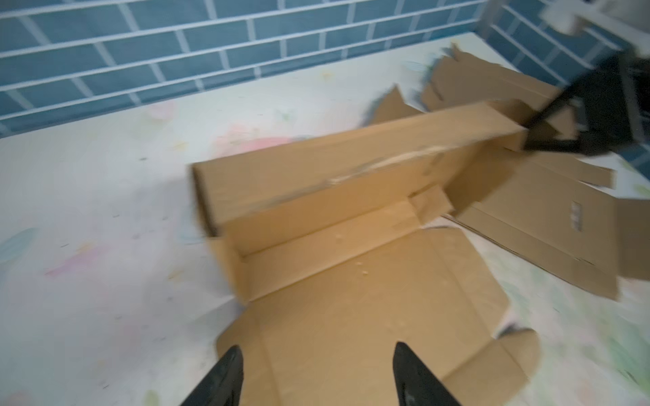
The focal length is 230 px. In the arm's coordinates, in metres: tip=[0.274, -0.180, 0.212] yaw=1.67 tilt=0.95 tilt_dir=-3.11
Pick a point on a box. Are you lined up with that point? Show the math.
Box: at (346, 282)
Going straight down, the gripper lands at: (298, 351)
Gap right in the picture ≈ 0.063 m
Gap up in the picture ≈ 0.076 m
Picture right, in the arm's axes = (cos(yaw), sin(yaw)) = (cos(1.67), sin(1.67)) = (-0.099, 0.995)
Picture up, in the arm's axes = (-sin(yaw), cos(yaw)) = (-0.995, -0.099)
Move = gap right · picture right + gap up · picture up = 0.063 · (-0.099, 0.995) + 0.076 · (-0.995, -0.099) = (-0.082, 0.055) m
New position = tip + move = (0.274, -0.180) + (-0.082, 0.055) = (0.192, -0.125) m
Length of the move = √((-0.082)² + 0.055²) = 0.099 m
Lined up (within 0.02 m)? 0.099 ≥ 0.02, so no
